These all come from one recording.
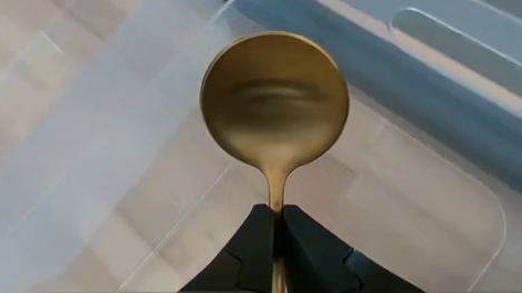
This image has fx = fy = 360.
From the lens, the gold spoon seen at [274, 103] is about 107 millimeters away.
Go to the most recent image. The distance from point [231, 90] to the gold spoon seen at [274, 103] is 13 millimeters.
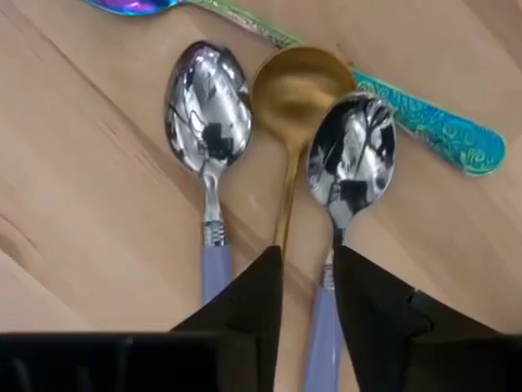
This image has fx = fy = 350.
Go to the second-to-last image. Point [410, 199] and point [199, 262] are 105 millimeters apart.
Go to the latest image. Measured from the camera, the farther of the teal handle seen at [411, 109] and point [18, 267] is point [18, 267].
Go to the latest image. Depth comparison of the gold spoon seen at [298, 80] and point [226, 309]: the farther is the gold spoon seen at [298, 80].
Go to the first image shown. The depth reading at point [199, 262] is 172 millimeters.
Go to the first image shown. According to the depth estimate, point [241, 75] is 107 millimeters from the camera.
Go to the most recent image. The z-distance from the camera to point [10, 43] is 147 millimeters.
